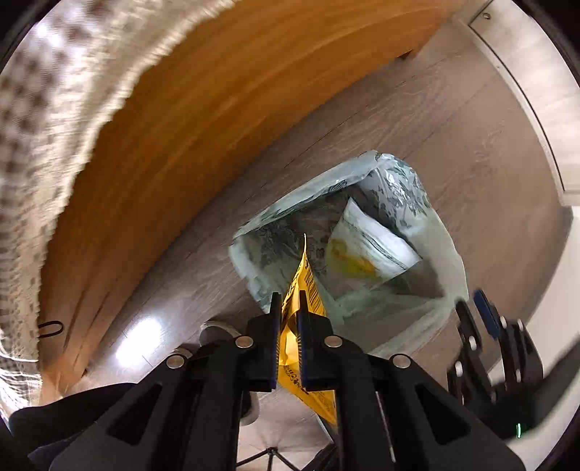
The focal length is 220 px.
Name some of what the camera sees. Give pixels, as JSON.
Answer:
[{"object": "yellow wrapper", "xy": [302, 290]}]

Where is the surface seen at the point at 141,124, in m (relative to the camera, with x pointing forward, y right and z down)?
(0.114, -0.100, -0.082)

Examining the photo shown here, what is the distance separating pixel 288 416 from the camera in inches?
19.84

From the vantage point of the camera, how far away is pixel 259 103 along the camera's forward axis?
215 mm

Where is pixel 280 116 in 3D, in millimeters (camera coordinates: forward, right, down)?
(293, -9, -188)

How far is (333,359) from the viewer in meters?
0.07

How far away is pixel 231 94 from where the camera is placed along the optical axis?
0.16m

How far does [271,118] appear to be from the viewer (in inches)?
10.95

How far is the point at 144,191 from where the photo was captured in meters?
0.19

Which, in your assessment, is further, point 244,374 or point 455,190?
point 455,190

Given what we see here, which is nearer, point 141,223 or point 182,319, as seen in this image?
point 141,223

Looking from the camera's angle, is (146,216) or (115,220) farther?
(146,216)

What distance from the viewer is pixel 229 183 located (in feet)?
1.41

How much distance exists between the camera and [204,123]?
6.93 inches

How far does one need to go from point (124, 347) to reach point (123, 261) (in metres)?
0.46

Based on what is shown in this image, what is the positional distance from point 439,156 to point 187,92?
1.720 feet

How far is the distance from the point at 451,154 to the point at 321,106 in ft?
1.10

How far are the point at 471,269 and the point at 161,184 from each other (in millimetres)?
666
